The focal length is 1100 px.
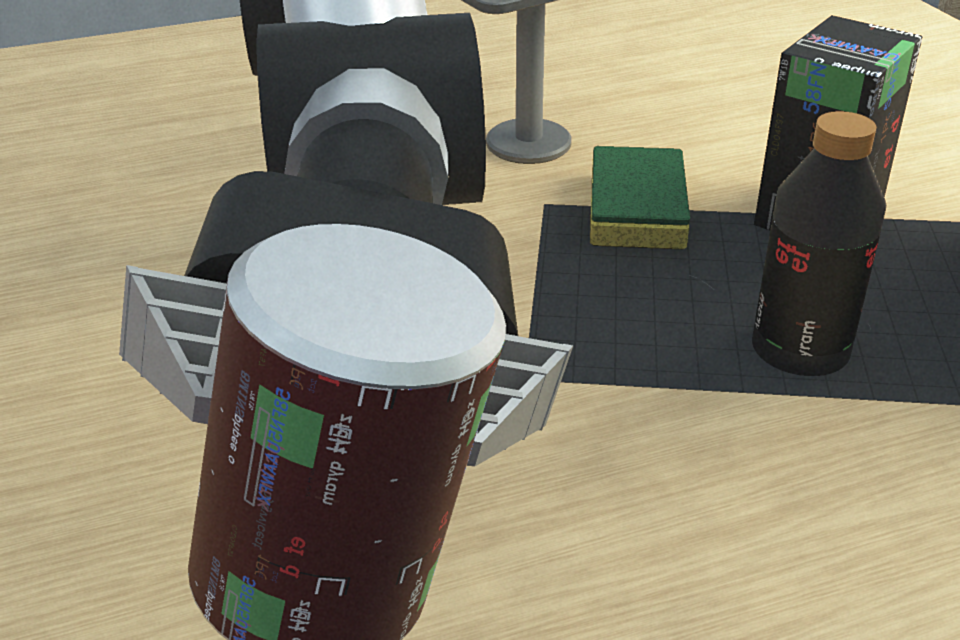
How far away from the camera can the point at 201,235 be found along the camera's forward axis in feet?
1.210

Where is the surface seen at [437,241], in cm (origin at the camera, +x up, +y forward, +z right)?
(2.7, 38.0, -1.5)

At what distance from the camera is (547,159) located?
84.8cm

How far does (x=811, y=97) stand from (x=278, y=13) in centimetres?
33.6

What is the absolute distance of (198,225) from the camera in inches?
30.79

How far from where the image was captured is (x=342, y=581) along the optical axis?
0.293m

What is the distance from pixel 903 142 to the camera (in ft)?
2.855

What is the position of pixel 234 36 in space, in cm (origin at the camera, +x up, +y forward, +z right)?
(27.5, 106.3, -23.8)

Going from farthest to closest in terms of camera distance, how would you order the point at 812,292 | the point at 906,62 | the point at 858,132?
the point at 906,62, the point at 812,292, the point at 858,132

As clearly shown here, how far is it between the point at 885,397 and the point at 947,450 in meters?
0.048

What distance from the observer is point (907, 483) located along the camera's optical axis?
56.8 cm

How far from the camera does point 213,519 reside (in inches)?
11.82

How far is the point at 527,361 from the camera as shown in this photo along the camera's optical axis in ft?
1.176

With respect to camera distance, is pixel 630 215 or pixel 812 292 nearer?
pixel 812 292

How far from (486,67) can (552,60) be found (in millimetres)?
62

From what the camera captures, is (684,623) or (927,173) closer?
(684,623)

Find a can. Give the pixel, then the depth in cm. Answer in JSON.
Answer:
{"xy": [338, 433], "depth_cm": 26.6}

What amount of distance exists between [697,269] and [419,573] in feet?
1.510
